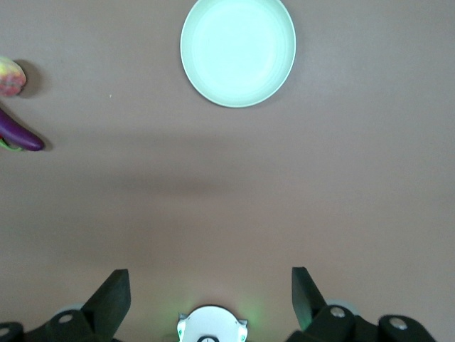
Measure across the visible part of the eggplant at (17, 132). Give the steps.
True span ≈ 4.2 cm
Edges: (11, 142), (22, 127)
Span in pixels = √((22 - 11)² + (142 - 127)²) = 19 px
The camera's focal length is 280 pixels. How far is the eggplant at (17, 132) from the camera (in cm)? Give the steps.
Distance = focal length × true span / span in pixels = 280 × 4.2 / 19 = 61.9 cm
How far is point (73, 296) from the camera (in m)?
0.742
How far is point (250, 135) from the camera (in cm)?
60.0
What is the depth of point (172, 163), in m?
0.627
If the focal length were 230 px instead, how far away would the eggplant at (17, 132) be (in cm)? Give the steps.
Distance = focal length × true span / span in pixels = 230 × 4.2 / 19 = 50.8 cm
